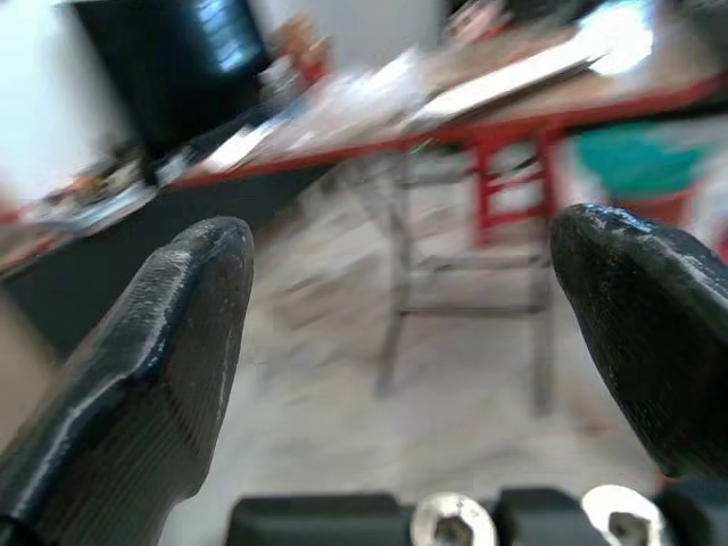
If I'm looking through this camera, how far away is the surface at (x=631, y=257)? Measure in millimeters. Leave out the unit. 71
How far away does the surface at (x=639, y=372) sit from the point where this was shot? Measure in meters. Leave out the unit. 0.073
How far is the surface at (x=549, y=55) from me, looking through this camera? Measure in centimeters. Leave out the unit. 70.6
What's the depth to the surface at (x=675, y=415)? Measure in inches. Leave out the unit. 2.6
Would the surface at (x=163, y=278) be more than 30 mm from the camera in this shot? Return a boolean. True
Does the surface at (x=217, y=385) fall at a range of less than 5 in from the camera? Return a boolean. True
